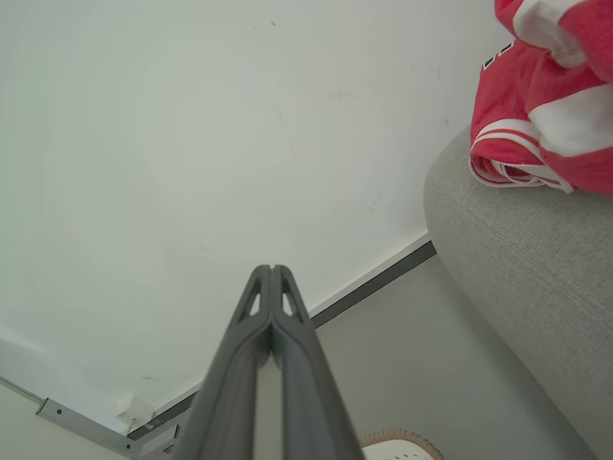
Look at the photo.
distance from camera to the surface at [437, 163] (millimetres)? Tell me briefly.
I'd say 430 mm.

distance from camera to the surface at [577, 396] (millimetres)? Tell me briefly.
I'd say 220 mm.

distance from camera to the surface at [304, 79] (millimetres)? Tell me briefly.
I'd say 574 mm.

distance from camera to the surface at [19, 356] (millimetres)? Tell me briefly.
I'd say 803 mm.

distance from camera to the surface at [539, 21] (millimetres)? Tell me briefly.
I'd say 183 mm.

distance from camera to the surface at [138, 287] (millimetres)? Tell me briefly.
I'd say 734 mm.

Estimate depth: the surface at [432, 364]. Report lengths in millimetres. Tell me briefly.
Close to 583 mm.

